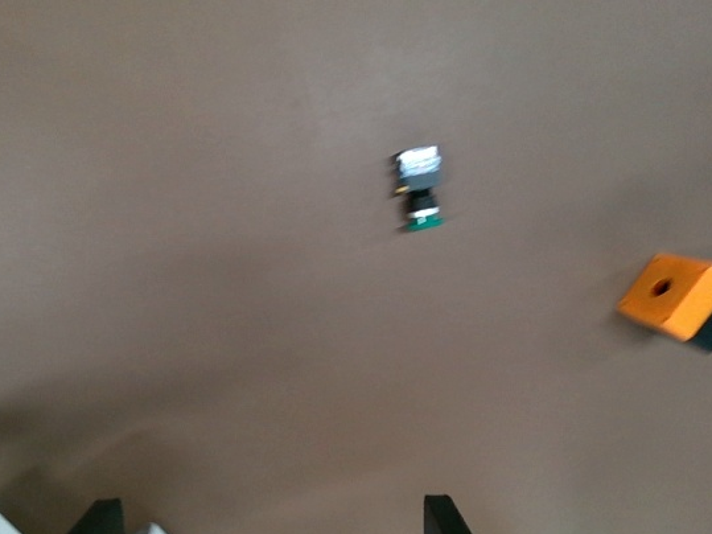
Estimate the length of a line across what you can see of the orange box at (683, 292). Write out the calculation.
True span ~ 8.0 cm
Edge pixels: (666, 333), (697, 260)
Span in pixels = sqrt((697 - 666)**2 + (333 - 260)**2) = 79 px
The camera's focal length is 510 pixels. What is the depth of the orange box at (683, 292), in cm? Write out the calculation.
Depth = focal length * true span / span in pixels = 510 * 8.0 / 79 = 51.6 cm
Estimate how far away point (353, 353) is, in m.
0.57
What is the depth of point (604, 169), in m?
0.53
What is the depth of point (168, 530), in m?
0.61
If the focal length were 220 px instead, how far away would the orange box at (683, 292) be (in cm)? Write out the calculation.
Depth = focal length * true span / span in pixels = 220 * 8.0 / 79 = 22.3 cm
